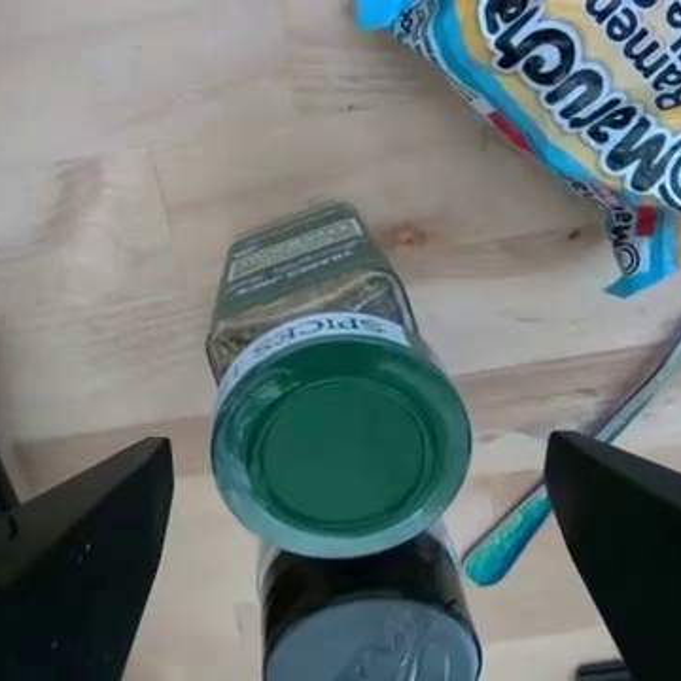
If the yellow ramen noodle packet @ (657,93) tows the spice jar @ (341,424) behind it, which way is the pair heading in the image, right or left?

right

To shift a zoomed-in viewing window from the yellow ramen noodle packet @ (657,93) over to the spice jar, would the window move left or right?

left

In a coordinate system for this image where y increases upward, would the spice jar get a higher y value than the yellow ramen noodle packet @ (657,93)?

no

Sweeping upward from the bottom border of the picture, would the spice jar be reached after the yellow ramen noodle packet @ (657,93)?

no

